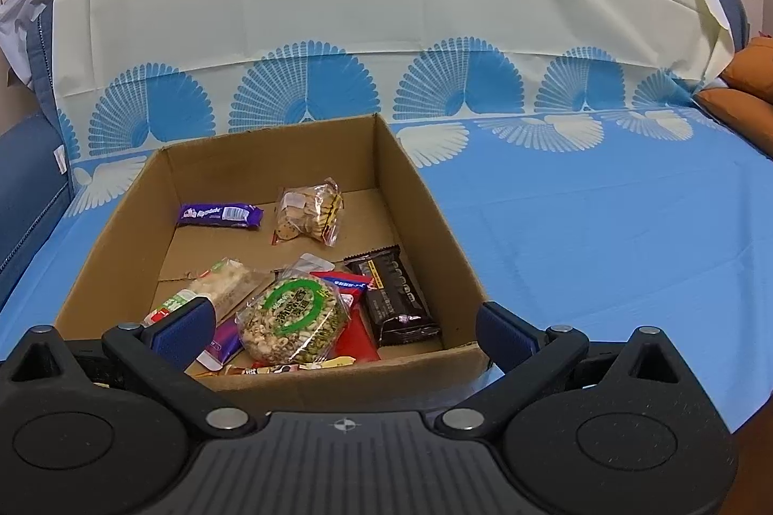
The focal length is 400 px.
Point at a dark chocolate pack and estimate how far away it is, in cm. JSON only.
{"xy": [396, 300], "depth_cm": 32.9}
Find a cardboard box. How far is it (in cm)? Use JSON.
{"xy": [425, 198], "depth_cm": 31.2}
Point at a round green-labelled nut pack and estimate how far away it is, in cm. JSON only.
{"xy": [294, 316], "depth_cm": 29.1}
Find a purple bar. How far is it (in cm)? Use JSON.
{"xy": [222, 215], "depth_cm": 47.0}
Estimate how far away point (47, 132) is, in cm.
61.7
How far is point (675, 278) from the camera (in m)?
0.341
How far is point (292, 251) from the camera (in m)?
0.432
